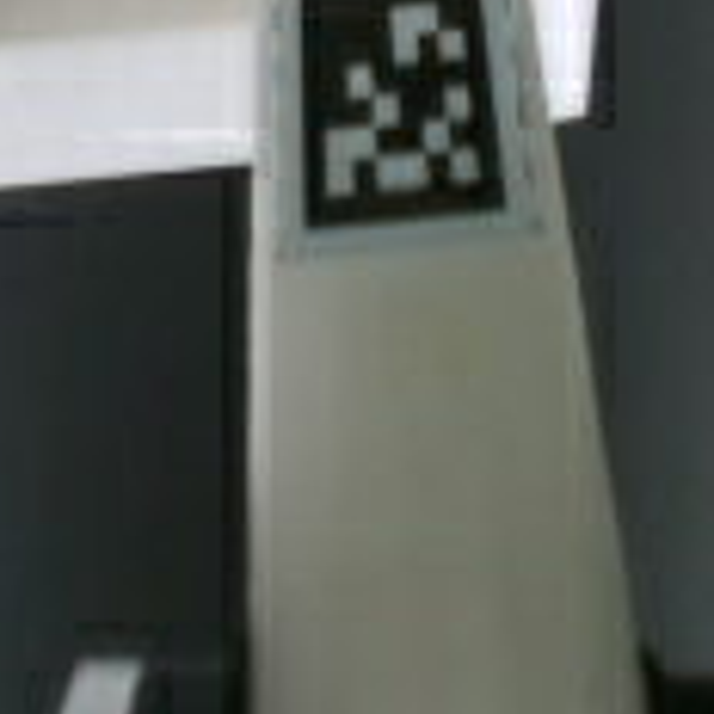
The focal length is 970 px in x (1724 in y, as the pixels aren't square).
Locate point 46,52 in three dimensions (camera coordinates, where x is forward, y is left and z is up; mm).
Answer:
(193, 62, 34)

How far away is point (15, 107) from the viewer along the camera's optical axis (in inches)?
7.79

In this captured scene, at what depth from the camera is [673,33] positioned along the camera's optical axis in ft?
0.754

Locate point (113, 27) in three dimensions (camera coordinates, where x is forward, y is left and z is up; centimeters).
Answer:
(19.2, 4.8, 3.7)

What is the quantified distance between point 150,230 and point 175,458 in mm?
50

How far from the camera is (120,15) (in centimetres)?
19.3

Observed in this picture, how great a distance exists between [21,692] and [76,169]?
0.527 feet

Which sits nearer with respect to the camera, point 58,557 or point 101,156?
point 101,156

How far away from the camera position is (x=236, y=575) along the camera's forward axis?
0.310m

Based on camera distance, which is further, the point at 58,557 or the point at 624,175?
the point at 58,557

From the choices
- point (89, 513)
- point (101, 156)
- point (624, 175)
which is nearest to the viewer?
point (101, 156)

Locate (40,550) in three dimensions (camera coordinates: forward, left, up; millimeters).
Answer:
(301, 96, -33)

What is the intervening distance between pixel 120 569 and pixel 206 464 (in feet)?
0.128

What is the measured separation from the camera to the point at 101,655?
32.5 centimetres

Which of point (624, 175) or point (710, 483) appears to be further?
point (710, 483)

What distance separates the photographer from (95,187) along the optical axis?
0.243 meters

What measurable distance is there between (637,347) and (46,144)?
16.3 centimetres

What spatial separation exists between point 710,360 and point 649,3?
77 millimetres

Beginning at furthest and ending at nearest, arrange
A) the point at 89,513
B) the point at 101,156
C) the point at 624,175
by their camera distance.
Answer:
1. the point at 89,513
2. the point at 624,175
3. the point at 101,156

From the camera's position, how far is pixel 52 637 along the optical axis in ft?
1.046

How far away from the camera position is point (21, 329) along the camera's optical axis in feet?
0.863

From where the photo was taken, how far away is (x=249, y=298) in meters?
0.262

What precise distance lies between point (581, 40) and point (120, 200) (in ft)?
0.386
